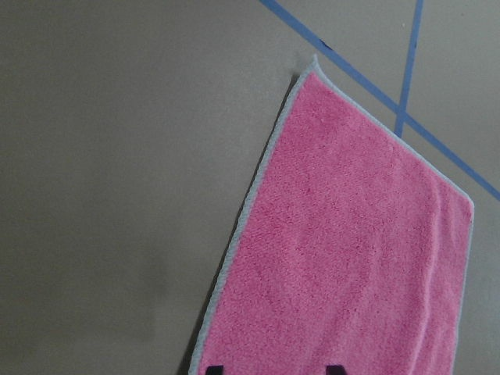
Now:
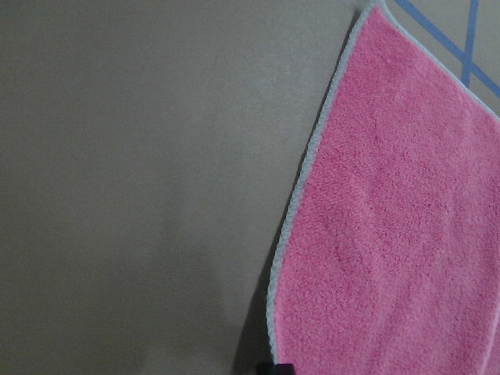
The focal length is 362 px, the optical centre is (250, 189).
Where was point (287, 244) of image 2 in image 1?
[221, 292]
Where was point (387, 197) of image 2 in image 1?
[317, 242]
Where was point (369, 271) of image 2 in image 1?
[297, 310]
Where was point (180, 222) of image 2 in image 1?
[124, 276]
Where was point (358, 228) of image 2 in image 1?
[287, 273]
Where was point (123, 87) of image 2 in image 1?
[75, 160]
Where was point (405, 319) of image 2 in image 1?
[331, 351]
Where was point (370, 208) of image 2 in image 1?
[301, 254]
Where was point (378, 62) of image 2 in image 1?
[313, 120]
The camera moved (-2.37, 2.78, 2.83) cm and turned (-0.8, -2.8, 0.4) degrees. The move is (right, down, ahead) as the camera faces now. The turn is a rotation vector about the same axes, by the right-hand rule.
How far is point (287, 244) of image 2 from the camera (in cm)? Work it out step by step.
Match in image 1: (221, 292)
Lens distortion: small
Corrected for the turn = (221, 292) rotated by (0.8, 2.8, -0.4) degrees = (240, 286)
Shift in x = 240 - 287 = -47 px
Pixels from centre = 240 - 250 = -10 px
Depth = (focal length × move right - pixels from centre × move ahead) / shift = (362 × (-2.37) - (-10) × 2.83) / (-47) = (-857.94 - (-28.3)) / (-47) = -829.64 / (-47) = 17.7 cm
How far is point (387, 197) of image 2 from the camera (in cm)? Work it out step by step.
Match in image 1: (317, 242)
Lens distortion: small
Corrected for the turn = (317, 242) rotated by (0.8, 2.8, -0.4) degrees = (336, 237)
Shift in x = 336 - 387 = -51 px
Pixels from centre = 336 - 250 = 86 px
Depth = (focal length × move right - pixels from centre × move ahead) / shift = (362 × (-2.37) - 86 × 2.83) / (-51) = (-857.94 - 243.38) / (-51) = -1101.32 / (-51) = 21.6 cm
